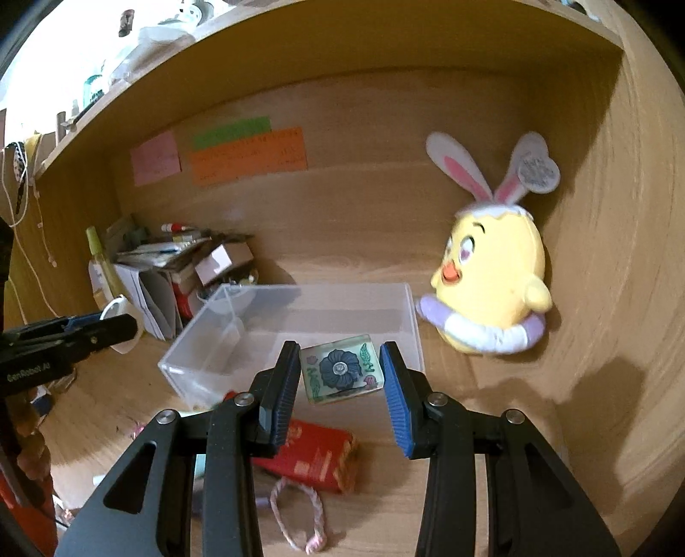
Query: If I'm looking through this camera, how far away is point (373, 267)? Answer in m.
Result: 0.411
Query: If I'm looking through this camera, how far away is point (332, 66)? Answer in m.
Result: 0.238
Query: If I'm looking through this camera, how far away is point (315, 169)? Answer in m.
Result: 0.352
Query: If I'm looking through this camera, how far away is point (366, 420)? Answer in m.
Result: 0.242
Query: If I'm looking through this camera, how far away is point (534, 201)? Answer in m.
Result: 0.261
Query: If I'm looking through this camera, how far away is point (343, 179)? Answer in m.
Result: 0.352
